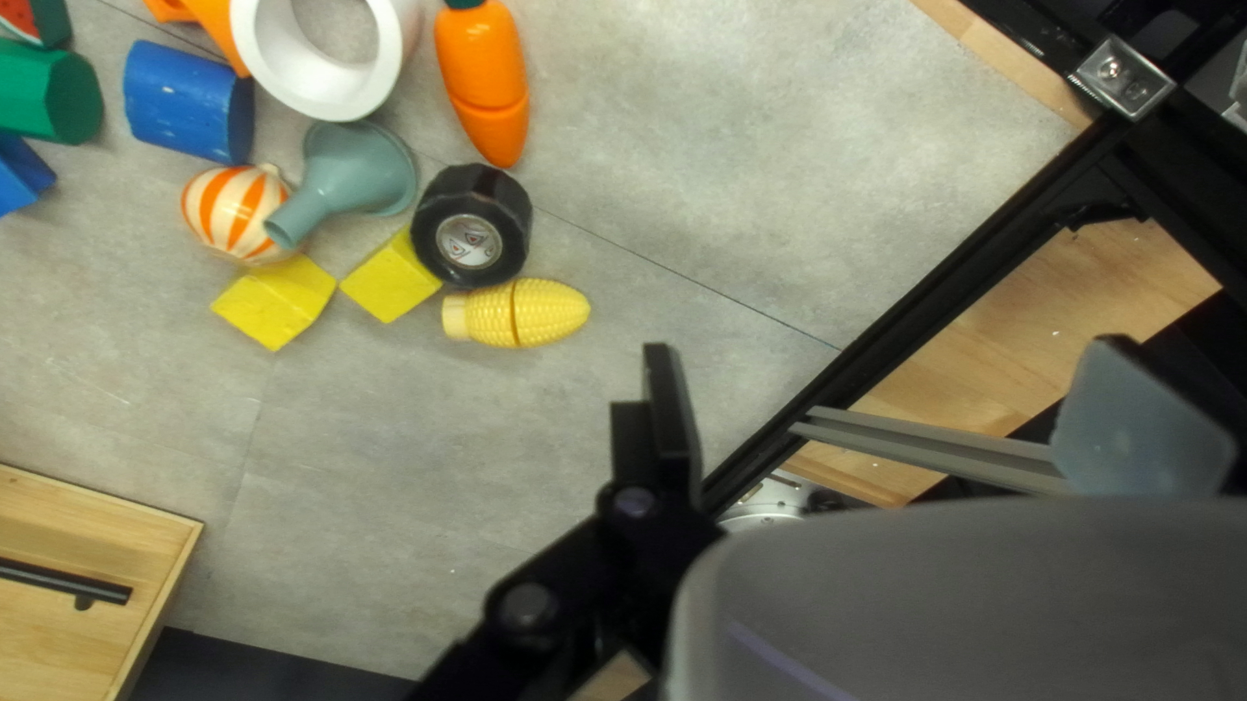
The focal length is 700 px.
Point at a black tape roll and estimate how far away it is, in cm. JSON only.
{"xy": [443, 205], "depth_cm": 32.2}
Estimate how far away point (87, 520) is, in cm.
53.4
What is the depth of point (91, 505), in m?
0.538
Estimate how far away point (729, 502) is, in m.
0.523
